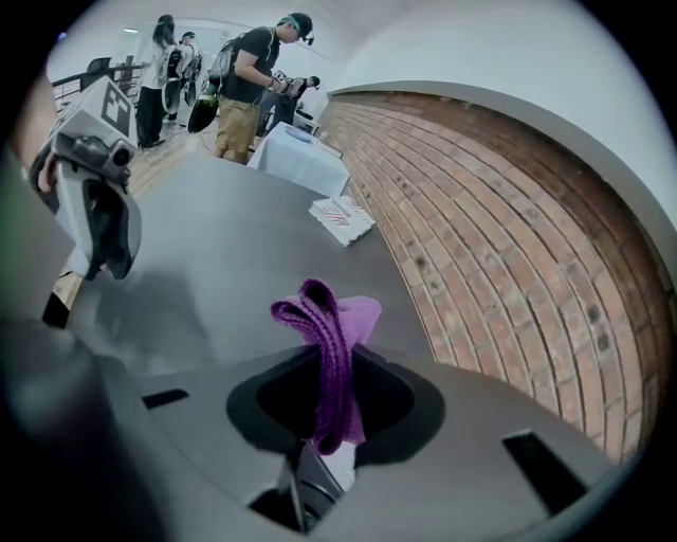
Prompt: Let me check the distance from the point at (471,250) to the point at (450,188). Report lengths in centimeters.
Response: 24

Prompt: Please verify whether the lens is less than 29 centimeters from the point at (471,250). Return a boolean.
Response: False

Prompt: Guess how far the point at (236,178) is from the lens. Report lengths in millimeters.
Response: 404

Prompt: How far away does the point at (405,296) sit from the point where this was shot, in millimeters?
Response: 512

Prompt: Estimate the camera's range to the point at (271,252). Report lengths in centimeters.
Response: 33

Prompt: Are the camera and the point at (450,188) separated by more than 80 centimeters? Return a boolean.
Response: False

